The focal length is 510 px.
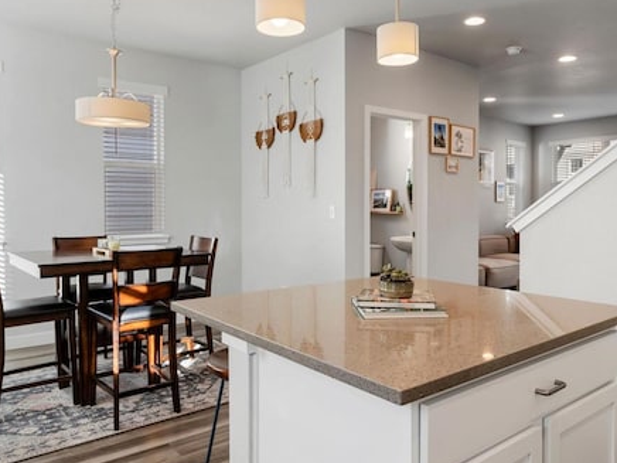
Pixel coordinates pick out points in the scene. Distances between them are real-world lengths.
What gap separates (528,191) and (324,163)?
6.39 metres

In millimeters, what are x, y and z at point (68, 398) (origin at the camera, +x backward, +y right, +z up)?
(-3300, -1493, -1035)

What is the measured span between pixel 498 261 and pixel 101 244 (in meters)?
5.76

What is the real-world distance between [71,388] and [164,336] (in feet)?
3.70

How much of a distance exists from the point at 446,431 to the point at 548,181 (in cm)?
939

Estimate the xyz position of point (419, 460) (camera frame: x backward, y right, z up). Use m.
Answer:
(-1.02, 0.22, -0.45)

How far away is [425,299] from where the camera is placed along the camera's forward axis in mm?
1628

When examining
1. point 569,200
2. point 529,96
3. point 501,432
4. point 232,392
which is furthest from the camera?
point 529,96

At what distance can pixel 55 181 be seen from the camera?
4.57m

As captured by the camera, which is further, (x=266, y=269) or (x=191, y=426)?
(x=266, y=269)

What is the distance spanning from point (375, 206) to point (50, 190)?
389 centimetres

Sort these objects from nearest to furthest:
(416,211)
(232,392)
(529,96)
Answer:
(232,392) → (416,211) → (529,96)

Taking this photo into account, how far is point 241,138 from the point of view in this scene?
5672mm

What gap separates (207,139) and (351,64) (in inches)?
74.6

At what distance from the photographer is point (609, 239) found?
8.67ft

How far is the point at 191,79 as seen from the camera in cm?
532

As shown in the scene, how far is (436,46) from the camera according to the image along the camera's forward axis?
4666mm

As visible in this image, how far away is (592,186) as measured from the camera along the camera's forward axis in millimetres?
2693

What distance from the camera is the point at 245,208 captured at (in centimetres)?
566

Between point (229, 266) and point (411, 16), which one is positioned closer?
point (411, 16)

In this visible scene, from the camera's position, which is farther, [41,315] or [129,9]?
[129,9]

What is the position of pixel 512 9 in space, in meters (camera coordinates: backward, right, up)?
(-3.80, 1.57, 1.70)

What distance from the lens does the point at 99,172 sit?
15.7ft
